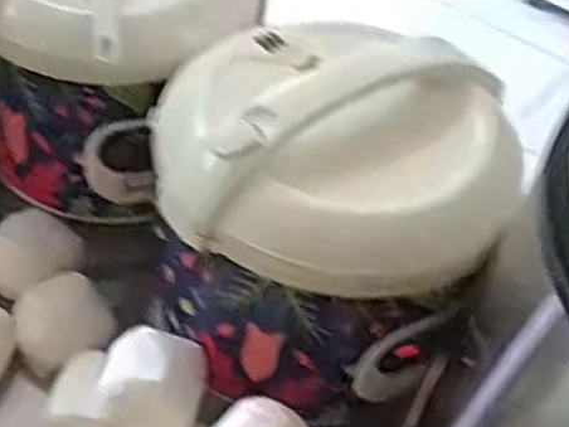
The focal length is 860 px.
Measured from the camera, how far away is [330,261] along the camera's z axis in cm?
53.0

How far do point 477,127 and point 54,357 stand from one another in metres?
0.363

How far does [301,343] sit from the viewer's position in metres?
0.580

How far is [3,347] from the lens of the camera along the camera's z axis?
641 mm

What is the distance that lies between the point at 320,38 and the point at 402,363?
23.9 centimetres

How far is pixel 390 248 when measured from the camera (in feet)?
1.753

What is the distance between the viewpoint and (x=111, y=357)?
61.9 centimetres

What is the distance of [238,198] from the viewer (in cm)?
53.8

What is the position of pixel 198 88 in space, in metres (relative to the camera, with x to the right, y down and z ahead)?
(-0.062, -0.088, 0.604)

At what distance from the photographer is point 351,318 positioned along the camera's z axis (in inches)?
22.15

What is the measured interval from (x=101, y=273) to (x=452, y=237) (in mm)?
346

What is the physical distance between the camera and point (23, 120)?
69.3 cm

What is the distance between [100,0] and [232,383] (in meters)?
0.302

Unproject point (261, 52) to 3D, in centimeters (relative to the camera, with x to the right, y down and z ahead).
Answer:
(-1.8, -11.7, 62.5)

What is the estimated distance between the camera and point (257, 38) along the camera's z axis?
63.7 centimetres

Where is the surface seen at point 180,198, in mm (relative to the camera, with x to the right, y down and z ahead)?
(-68, -10, 554)

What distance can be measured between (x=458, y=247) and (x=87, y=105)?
0.307 meters
